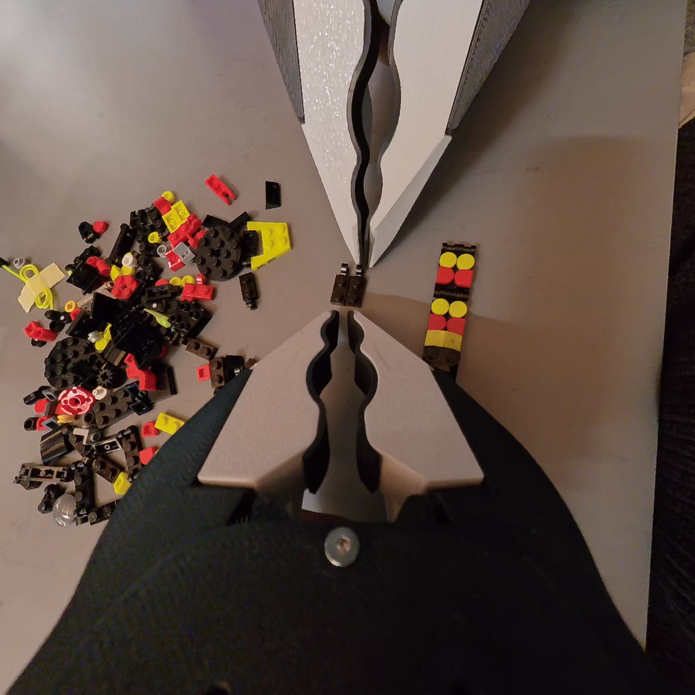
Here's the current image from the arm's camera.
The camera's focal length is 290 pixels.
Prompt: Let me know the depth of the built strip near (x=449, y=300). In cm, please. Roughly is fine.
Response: Roughly 14 centimeters.

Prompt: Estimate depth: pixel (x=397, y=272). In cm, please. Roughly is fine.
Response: Roughly 16 centimeters.

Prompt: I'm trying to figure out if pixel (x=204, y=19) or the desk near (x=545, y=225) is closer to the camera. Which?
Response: The desk near (x=545, y=225) is closer to the camera.

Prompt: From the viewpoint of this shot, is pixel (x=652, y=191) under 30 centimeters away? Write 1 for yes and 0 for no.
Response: 1

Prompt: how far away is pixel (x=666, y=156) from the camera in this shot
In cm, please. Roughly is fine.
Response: It's about 14 centimeters away.

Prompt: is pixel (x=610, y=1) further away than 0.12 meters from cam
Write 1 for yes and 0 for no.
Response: 1

